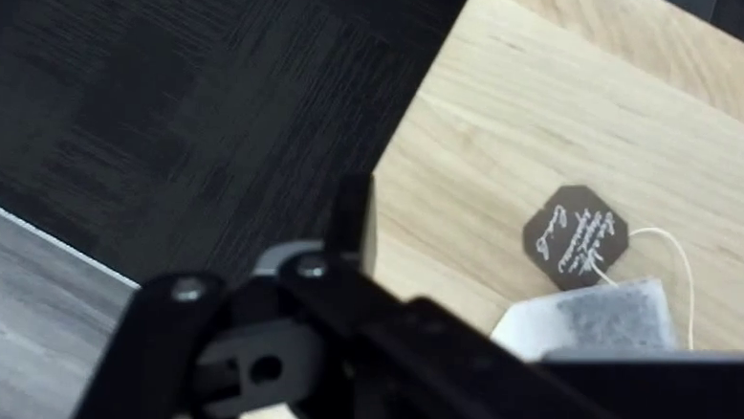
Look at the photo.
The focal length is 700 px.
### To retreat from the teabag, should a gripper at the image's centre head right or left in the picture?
left

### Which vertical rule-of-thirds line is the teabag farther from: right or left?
left

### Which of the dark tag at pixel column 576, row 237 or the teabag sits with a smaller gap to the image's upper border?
the dark tag

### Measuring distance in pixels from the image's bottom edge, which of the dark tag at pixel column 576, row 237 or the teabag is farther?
the dark tag

